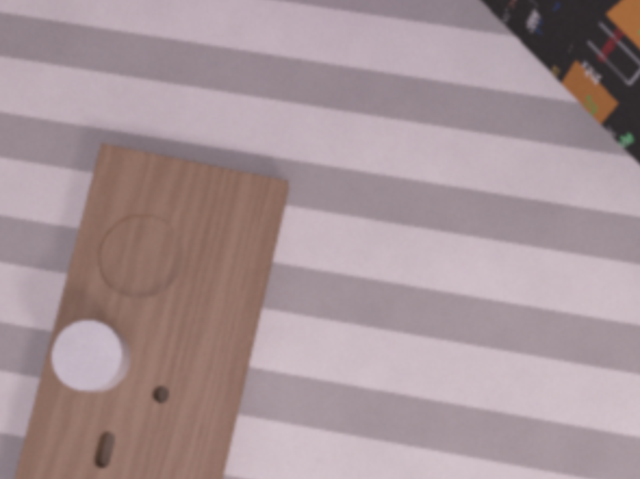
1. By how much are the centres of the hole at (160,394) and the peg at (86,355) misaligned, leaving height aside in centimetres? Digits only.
3.5
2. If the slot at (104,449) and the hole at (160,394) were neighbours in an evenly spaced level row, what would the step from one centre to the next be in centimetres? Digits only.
3.7
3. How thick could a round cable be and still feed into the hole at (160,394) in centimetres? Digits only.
0.8
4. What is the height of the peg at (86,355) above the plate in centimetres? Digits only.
1.6
